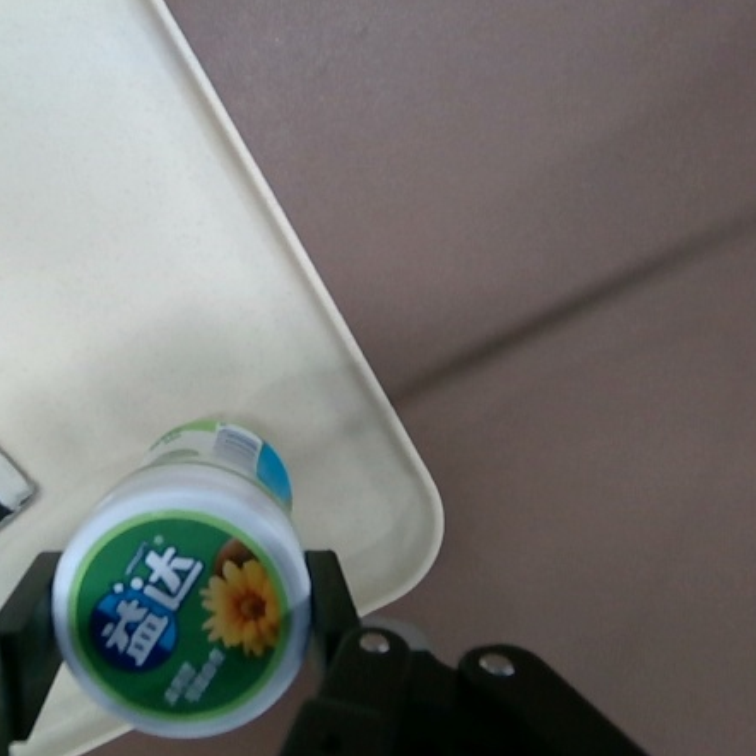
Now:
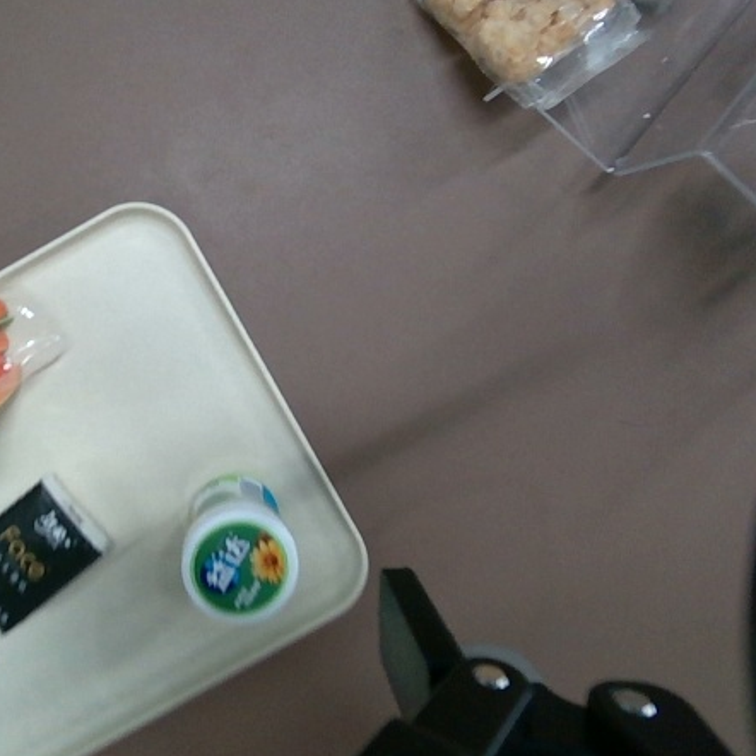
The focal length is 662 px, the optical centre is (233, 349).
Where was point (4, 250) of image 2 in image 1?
out of view
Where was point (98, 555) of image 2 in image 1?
[7, 511]
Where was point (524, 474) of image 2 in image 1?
[714, 385]
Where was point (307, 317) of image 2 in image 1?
[350, 113]
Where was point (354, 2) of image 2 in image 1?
out of view
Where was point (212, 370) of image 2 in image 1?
[187, 209]
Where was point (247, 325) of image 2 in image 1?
[245, 131]
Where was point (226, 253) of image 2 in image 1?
out of view
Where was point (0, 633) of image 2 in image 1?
out of view
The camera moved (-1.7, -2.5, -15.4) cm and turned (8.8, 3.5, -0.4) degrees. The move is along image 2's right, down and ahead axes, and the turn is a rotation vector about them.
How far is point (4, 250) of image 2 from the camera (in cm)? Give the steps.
Match in image 1: out of view, so can't triangulate
Estimated depth ~ 37.7 cm
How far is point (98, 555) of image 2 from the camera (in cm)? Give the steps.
Match in image 1: (7, 511)
Lens distortion: small
Corrected for the turn = (7, 511) rotated by (-8.8, -3.5, 0.4) degrees = (-54, 627)
Disparity in x = -54 - 98 = -152 px
Pixels from centre = -54 - 233 = -287 px
Depth = (focal length * move right - pixels from centre * move ahead) / disparity = (662 * (-1.7) - (-287) * (-15.4)) / (-152) = (-1125.4 - 4419.8) / (-152) = -5545.2 / (-152) = 36.5 cm
